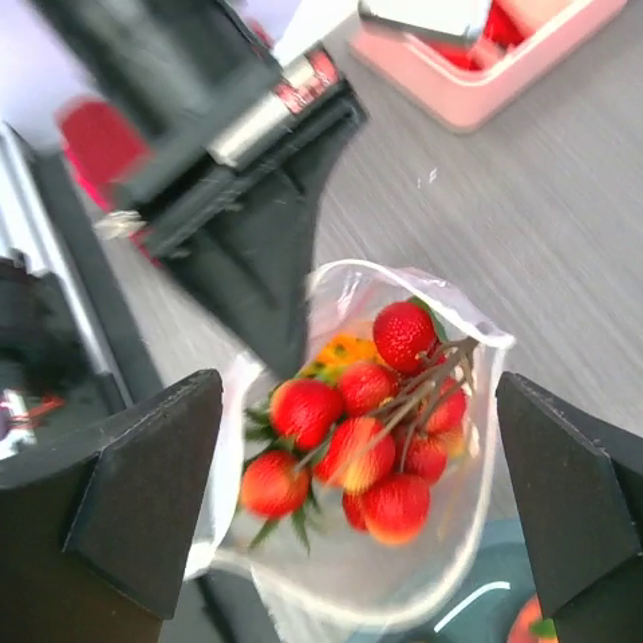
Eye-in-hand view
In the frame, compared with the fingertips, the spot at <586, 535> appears lower.
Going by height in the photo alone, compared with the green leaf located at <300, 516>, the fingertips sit higher.
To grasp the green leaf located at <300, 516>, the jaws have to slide left.
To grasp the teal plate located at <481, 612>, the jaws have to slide right.
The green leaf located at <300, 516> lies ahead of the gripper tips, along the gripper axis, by 1 in.
